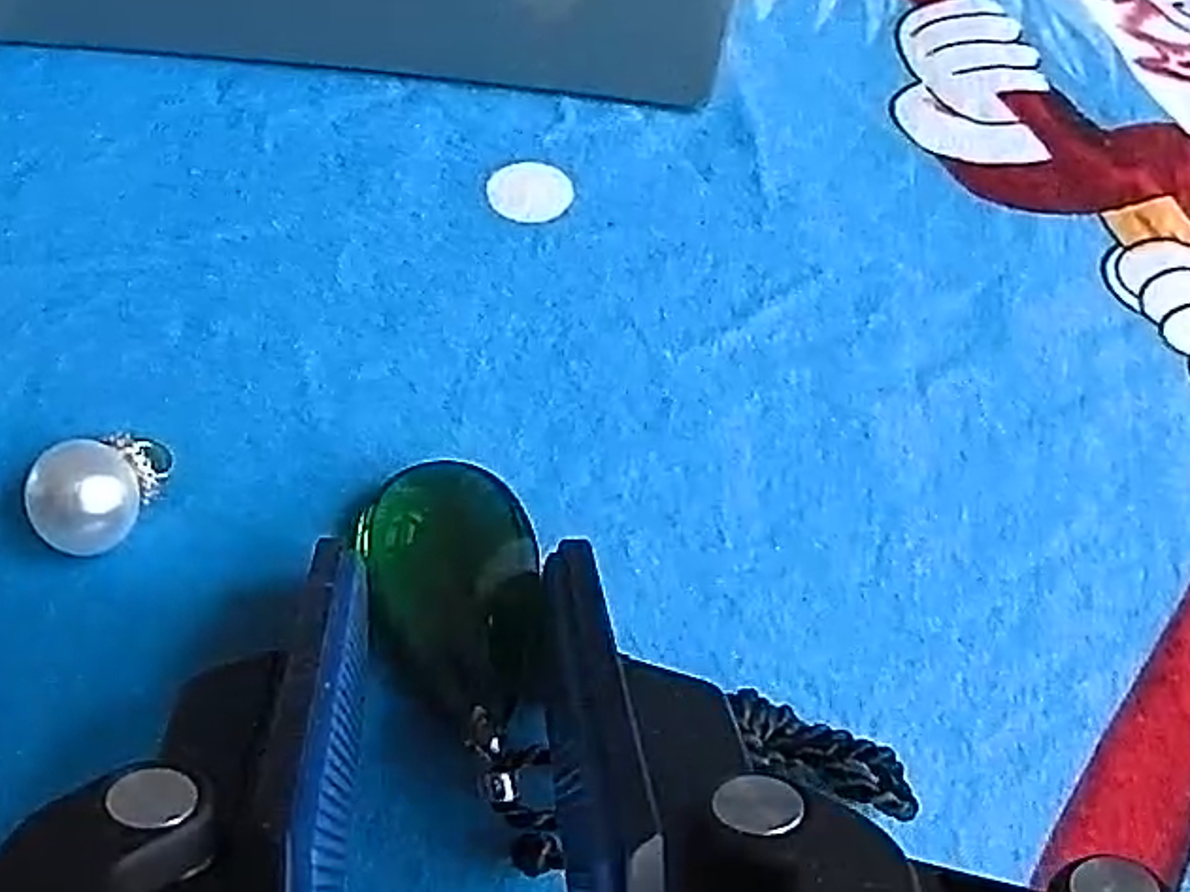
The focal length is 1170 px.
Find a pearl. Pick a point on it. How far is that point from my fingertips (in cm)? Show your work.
Where the fingertips would meet: at (454, 617), depth ~ 12.9 cm
Pearl: at (87, 495), depth ~ 12.8 cm
Forward = object depth - fingertip depth = 12.8 - 12.9 = -0.1 cm
Right of the fingertips ~ -4.2 cm
Down from the fingertips ~ -1.4 cm
Straight-line distance = sqrt(forward**2 + right**2 + down**2) = sqrt((-0.1)**2 + (-4.2)**2 + (-1.4)**2) = 4.4 cm
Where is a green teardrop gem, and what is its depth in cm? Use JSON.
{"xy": [455, 570], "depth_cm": 12.6}
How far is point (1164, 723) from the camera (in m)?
0.12
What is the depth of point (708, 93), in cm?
18.2
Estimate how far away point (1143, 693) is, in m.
0.12
